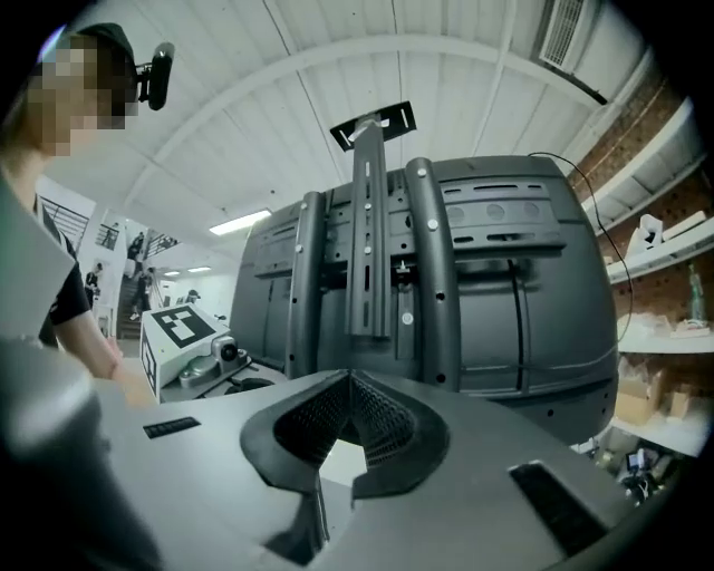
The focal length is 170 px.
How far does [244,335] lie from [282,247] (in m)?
0.36

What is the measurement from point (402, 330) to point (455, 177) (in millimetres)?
384

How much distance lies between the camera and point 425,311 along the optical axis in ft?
0.64

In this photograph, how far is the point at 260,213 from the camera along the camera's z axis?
183.6 centimetres

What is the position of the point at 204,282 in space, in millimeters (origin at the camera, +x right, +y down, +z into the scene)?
(-5259, -43, 4825)

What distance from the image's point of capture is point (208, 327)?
15.0cm

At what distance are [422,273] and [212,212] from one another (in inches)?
127.31

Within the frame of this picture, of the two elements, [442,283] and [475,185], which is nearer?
[442,283]

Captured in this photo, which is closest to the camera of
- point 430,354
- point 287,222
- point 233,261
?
point 430,354

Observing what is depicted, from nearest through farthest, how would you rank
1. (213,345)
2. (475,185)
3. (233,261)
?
(213,345)
(475,185)
(233,261)

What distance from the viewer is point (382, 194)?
11.55 inches

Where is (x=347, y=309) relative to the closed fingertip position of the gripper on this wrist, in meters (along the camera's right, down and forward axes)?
(-0.004, -0.011, 0.172)

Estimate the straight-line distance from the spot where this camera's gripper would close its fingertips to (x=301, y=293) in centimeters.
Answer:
18.3

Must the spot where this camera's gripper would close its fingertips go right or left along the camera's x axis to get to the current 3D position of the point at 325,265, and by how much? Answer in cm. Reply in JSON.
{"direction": "left", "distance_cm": 4.9}

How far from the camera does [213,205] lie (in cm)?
198.7

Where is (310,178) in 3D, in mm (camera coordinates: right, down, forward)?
(-533, -1291, 1853)

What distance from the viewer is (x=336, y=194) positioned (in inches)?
18.04

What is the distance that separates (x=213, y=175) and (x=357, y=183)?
2341 millimetres

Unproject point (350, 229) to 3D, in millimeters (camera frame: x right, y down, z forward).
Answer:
(-6, -103, 309)

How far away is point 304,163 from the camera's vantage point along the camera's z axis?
5.295 feet

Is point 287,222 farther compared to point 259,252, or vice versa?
point 287,222

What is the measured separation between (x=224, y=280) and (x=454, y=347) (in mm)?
5993

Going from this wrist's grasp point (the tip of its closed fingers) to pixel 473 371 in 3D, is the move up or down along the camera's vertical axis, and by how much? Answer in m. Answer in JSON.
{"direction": "down", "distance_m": 0.095}

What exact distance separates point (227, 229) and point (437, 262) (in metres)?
2.89

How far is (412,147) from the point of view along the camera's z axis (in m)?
1.39

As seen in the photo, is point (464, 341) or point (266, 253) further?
point (266, 253)

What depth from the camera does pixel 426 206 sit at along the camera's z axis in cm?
20.9
